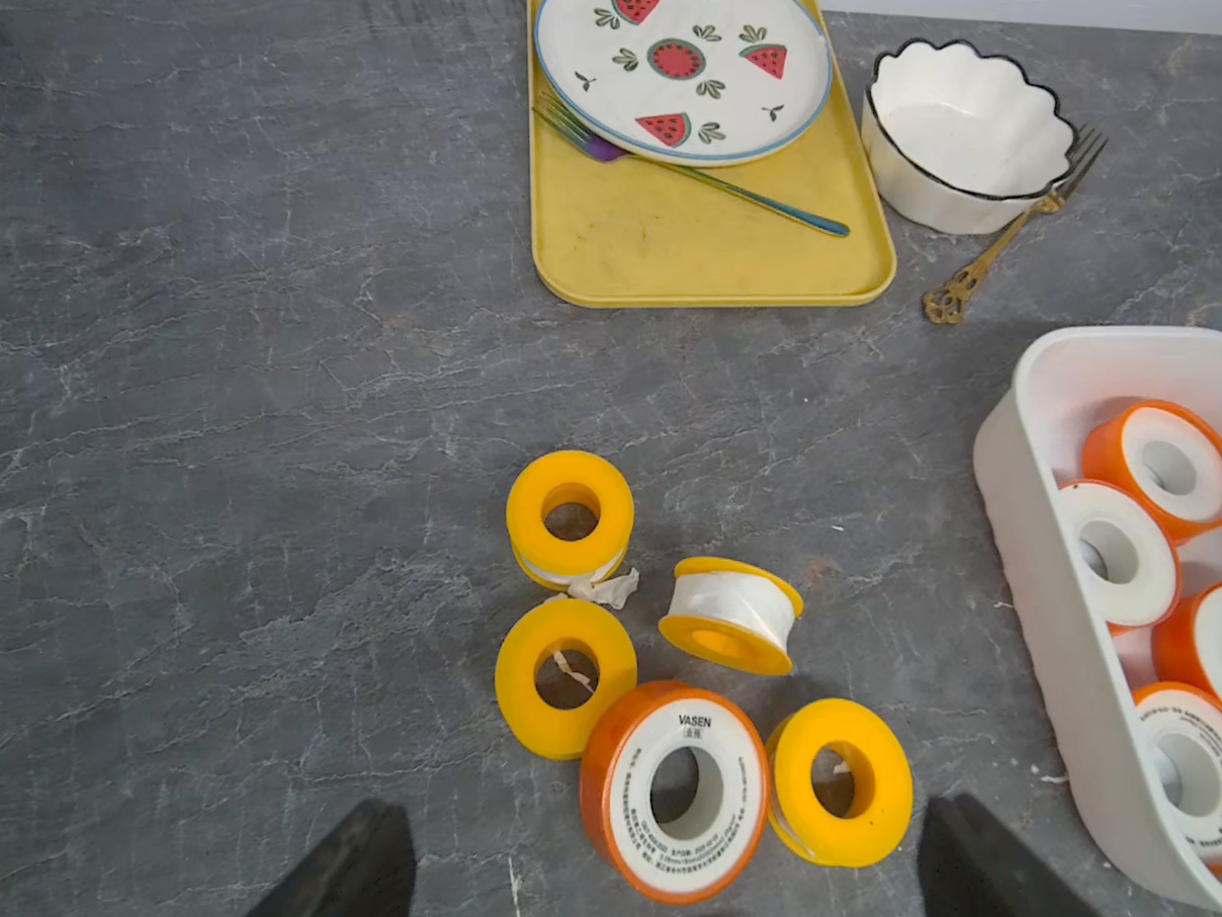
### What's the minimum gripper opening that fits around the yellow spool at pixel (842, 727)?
5.9 centimetres

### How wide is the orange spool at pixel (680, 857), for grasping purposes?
7.6 centimetres

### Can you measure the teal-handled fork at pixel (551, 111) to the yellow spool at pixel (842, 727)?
38.3 centimetres

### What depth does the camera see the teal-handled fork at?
44.6 centimetres

